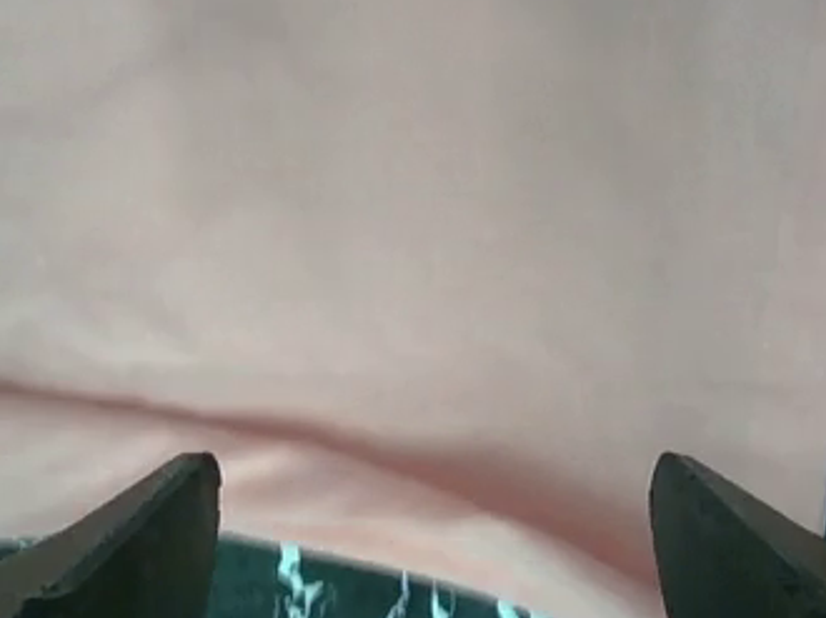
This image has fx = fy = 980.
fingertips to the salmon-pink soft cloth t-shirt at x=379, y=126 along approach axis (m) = 0.124
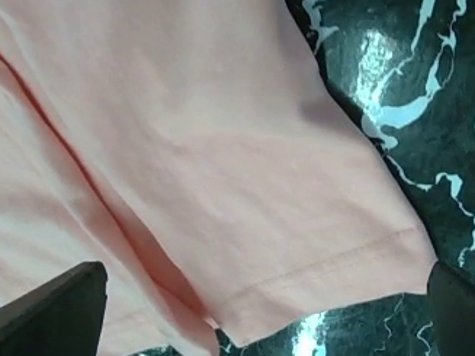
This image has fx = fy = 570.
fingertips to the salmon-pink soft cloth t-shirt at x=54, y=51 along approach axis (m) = 0.099
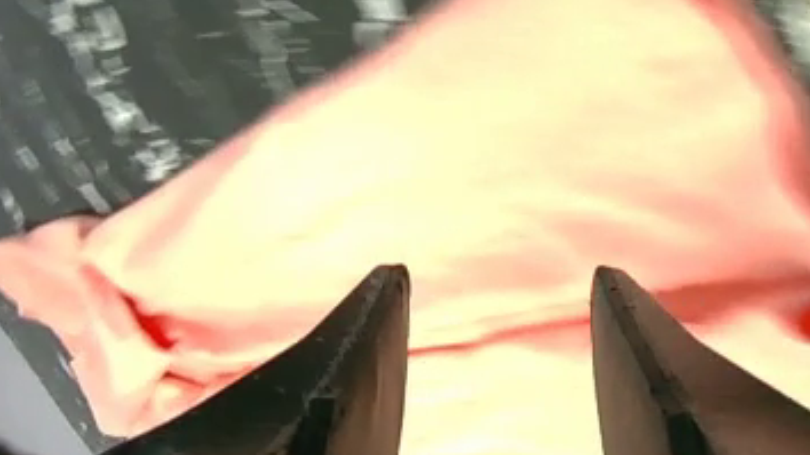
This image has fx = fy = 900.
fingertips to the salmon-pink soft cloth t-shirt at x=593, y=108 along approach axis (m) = 0.089
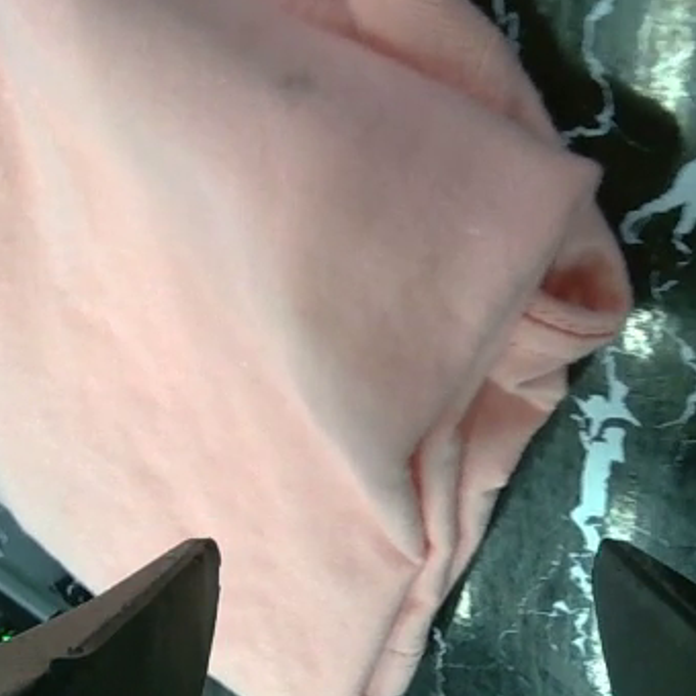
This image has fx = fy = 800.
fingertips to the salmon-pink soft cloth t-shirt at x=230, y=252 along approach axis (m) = 0.037
